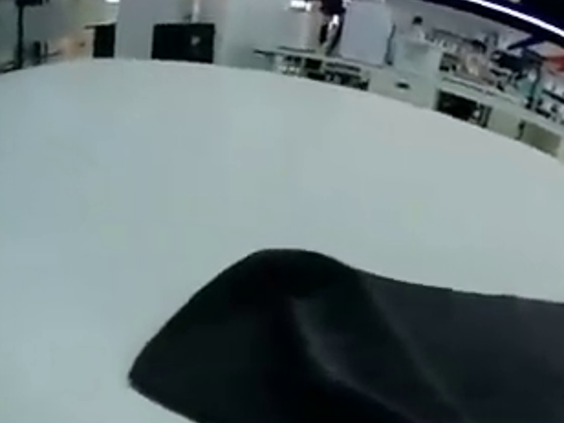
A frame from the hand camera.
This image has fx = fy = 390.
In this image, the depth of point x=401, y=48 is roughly 211.8 cm.
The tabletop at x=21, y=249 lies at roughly 20.3 cm from the camera.
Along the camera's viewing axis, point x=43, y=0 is 423.6 cm out.
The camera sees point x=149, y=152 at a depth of 36.8 cm.
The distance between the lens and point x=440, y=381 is 14.1 cm.
